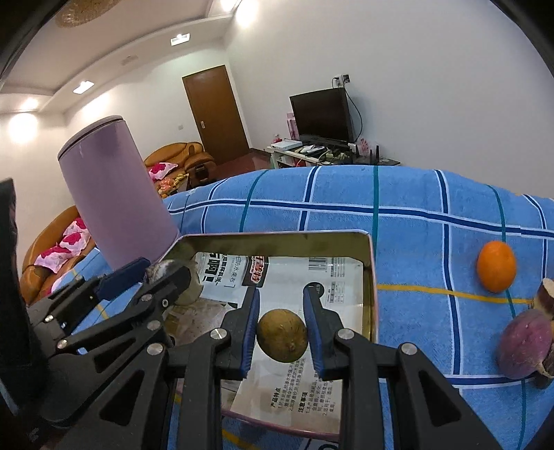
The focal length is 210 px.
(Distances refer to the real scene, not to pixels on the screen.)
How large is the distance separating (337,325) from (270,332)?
32mm

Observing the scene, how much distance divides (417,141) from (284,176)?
1253 millimetres

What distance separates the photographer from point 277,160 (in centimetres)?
231.4

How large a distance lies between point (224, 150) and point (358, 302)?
4413mm

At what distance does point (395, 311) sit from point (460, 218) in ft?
0.40

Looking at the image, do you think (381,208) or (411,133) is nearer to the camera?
(381,208)

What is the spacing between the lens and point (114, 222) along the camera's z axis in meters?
0.22

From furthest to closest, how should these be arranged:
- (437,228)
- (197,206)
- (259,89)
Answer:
(259,89) > (197,206) > (437,228)

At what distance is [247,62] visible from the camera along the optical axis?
2.45 metres

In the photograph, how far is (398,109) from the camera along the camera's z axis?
1.02 m

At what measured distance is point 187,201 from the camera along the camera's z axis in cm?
35.9

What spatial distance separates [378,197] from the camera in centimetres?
20.6

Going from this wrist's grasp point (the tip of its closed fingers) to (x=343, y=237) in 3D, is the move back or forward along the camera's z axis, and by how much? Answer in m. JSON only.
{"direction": "forward", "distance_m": 0.048}

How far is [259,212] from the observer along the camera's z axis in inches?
10.22

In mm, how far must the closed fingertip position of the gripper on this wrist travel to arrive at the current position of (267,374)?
63

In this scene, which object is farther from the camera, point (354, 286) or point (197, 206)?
point (197, 206)

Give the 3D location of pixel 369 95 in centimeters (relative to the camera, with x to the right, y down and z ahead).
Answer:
(63.5, -101.1, 114.7)

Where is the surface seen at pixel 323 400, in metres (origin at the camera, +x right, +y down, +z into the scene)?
(0.029, 0.106, 0.107)

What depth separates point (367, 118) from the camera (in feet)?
4.24

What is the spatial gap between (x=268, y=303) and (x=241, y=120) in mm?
4483

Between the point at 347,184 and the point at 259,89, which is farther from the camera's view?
the point at 259,89

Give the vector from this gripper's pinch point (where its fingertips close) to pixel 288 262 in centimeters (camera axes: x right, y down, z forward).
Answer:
(0.8, -1.3, 8.3)

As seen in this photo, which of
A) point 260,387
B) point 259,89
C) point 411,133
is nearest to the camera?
point 260,387

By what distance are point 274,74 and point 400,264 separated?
2806 millimetres

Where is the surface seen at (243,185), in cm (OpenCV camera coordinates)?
(-5.1, -7.5, 29.1)

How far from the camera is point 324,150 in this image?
5.340ft

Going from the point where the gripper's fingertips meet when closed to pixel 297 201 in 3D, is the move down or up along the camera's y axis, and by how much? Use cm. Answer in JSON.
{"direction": "up", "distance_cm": 8.0}
